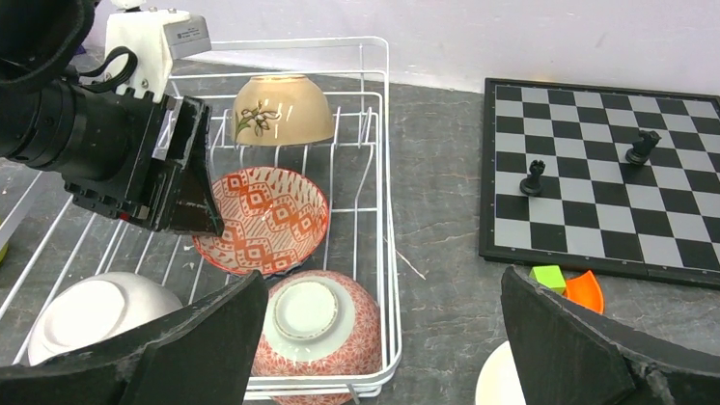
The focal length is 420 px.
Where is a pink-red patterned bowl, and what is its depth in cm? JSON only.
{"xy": [321, 322], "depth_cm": 30.0}
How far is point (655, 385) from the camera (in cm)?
6.4
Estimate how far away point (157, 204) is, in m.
0.291
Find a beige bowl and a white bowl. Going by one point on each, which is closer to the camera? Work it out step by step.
Beige bowl: at (282, 115), depth ≈ 41.8 cm
White bowl: at (114, 301), depth ≈ 31.4 cm
Depths: 31.4 < 41.8
Closer: white bowl
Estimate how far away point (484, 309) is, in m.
0.393
